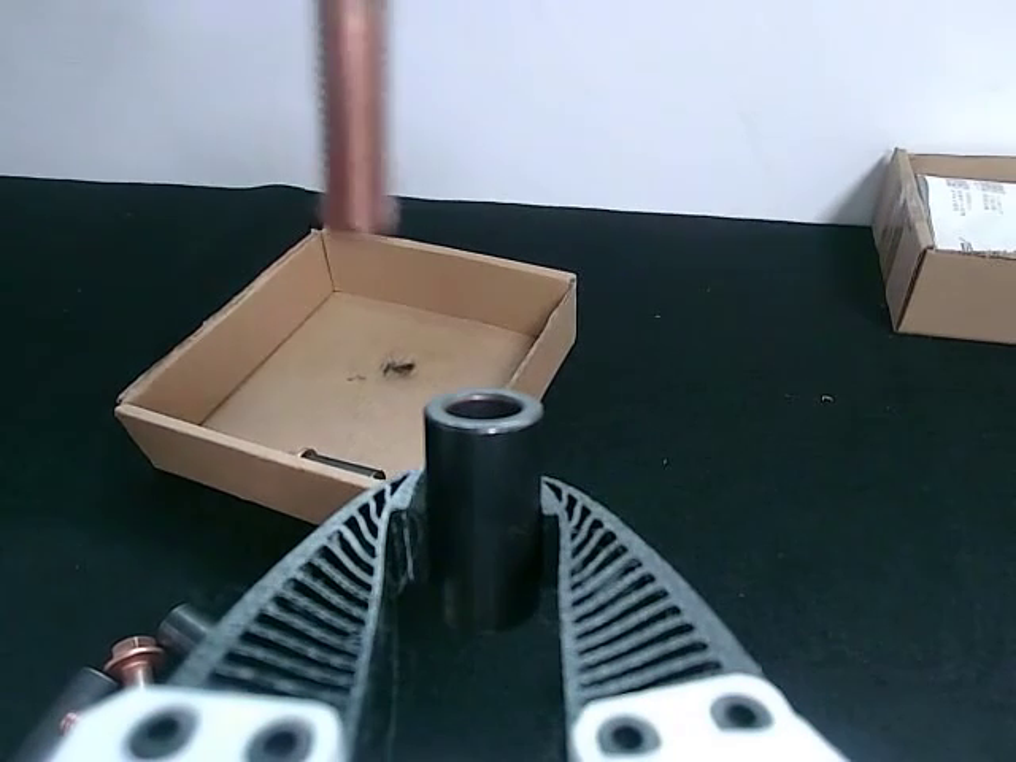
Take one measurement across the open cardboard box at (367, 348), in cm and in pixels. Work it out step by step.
True size ≈ 19.8 cm
Edges: (156, 467), (521, 262)
Size in the image = √((521 − 156)² + (467 − 262)²) = 419 px
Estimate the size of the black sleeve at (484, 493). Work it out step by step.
True size ≈ 4.1 cm
Edges: (484, 389), (484, 629)
Size in the image = 629 − 389 = 240 px
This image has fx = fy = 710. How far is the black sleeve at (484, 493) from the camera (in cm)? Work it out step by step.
Depth = focal length × true size / size in the image = 710 × 4.1 / 240 = 12.1 cm
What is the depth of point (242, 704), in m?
0.075
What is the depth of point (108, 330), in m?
0.412
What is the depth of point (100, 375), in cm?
38.3
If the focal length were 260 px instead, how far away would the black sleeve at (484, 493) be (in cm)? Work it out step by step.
Depth = focal length × true size / size in the image = 260 × 4.1 / 240 = 4.4 cm
